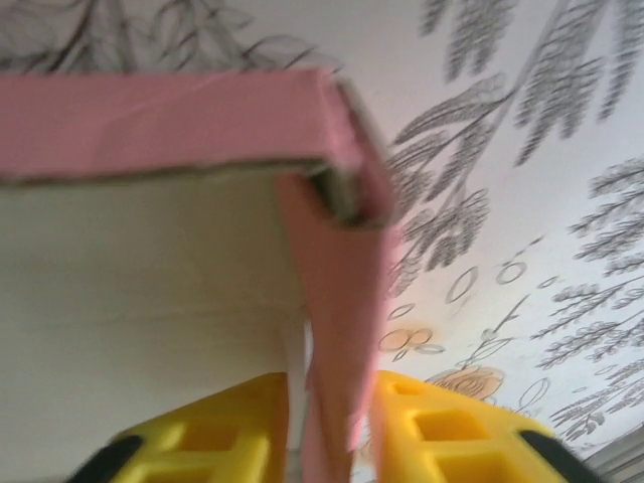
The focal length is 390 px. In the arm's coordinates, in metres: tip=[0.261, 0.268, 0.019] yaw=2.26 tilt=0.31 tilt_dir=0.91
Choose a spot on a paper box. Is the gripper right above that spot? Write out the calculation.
Paper box: pixel (188, 216)
Going straight down, the gripper lands at: (327, 368)
Offset right in the image ≈ -0.024 m
Offset up in the image ≈ 0.048 m
Image right, in the arm's axes = (cos(yaw), sin(yaw)) = (cos(2.26), sin(2.26)) = (-0.636, 0.772)
Image up, in the arm's axes = (-sin(yaw), cos(yaw)) = (-0.772, -0.636)
Move = offset right · image right + offset up · image up = -0.024 · (-0.636, 0.772) + 0.048 · (-0.772, -0.636) = (-0.022, -0.049) m
New position = tip + move = (0.261, 0.268) + (-0.022, -0.049) = (0.239, 0.219) m
Length of the move = √((-0.022)² + (-0.049)²) = 0.054 m
Lined up (within 0.02 m)? 0.054 ≥ 0.02, so no
